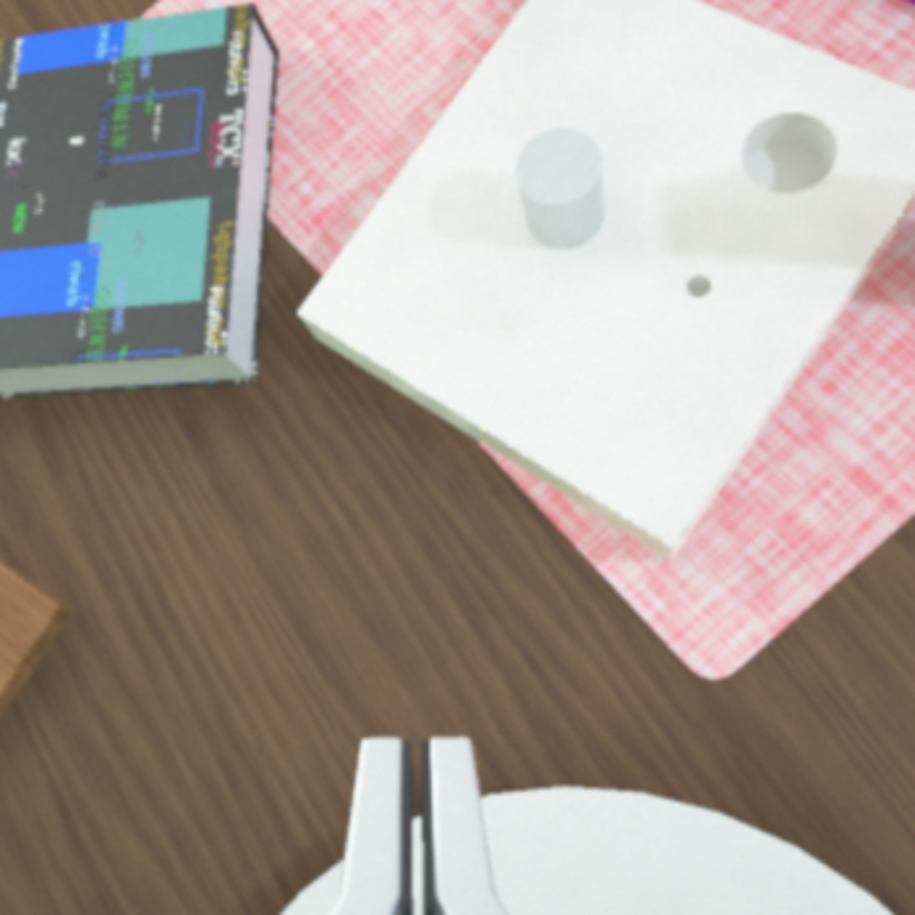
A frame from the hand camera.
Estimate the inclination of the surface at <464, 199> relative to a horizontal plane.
approximately 0°

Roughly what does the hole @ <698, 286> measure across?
approximately 0.3 in

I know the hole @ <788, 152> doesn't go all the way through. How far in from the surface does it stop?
approximately 0.6 in

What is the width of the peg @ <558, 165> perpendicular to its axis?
approximately 1.0 in

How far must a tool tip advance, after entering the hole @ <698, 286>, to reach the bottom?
approximately 0.2 in

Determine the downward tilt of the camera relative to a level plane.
approximately 70°

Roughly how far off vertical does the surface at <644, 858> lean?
approximately 79°

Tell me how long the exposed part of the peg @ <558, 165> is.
approximately 1.0 in

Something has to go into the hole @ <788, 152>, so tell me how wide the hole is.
approximately 1.1 in

